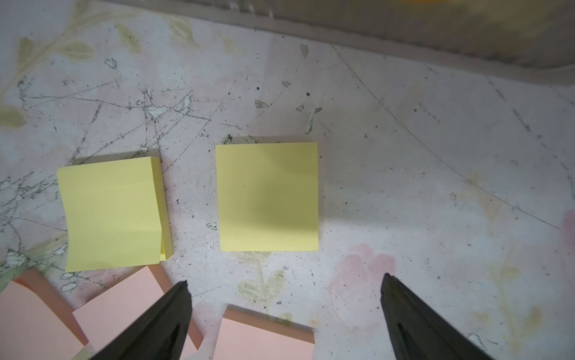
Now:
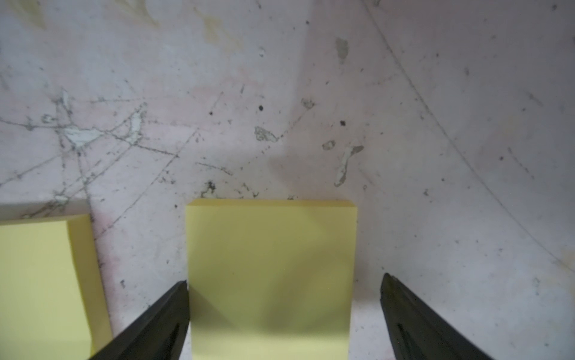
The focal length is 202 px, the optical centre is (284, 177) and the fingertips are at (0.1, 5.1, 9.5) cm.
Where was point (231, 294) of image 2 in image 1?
[241, 201]
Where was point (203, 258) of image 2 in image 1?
[225, 178]
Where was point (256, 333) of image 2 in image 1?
[256, 228]
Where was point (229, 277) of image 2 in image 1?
[241, 187]
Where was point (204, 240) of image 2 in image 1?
[226, 165]
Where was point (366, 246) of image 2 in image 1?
[329, 173]
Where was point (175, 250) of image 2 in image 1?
[209, 178]
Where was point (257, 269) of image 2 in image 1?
[258, 182]
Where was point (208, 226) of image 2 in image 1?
[229, 156]
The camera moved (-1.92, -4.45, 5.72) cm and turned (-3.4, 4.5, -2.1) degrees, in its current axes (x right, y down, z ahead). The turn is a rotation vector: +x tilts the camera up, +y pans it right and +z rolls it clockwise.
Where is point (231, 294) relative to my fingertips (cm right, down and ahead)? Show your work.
In image 1: (241, 201)
Lens distortion: small
Without the rotation = (241, 201) rotated by (3.4, -4.5, 2.1) degrees = (224, 187)
Shift in y = 187 - 294 = -107 px
Pixels from centre = 187 - 177 = 10 px
Depth = (focal length * move down - pixels from centre * move ahead) / shift = (202 * (-4.45) - 10 * 5.72) / (-107) = (-898.9 - 57.2) / (-107) = -956.1 / (-107) = 8.9 cm
Right of the camera ~ -2.4 cm
Down from the camera ~ 4.9 cm
Offset = (right, down, depth) - fingertips = (-2.4, 4.9, 8.9) - (0.1, 5.1, 9.5) = (-2.5, -0.2, -0.6) cm
Between the fingers? maybe
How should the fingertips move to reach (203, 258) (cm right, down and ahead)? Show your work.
In image 1: (225, 178)
Lens distortion: small
Without the rotation = (225, 178) rotated by (3.4, -4.5, 2.1) degrees = (207, 163)
Shift in y = 163 - 258 = -95 px
Pixels from centre = 163 - 177 = -14 px
Depth = (focal length * move down - pixels from centre * move ahead) / shift = (202 * (-4.45) - (-14) * 5.72) / (-95) = (-898.9 - (-80.08)) / (-95) = -818.82 / (-95) = 8.6 cm
Right of the camera ~ -3.5 cm
Down from the camera ~ 3.3 cm
Offset = (right, down, depth) - fingertips = (-3.5, 3.3, 8.6) - (0.1, 5.1, 9.5) = (-3.6, -1.8, -0.9) cm
Between the fingers? no
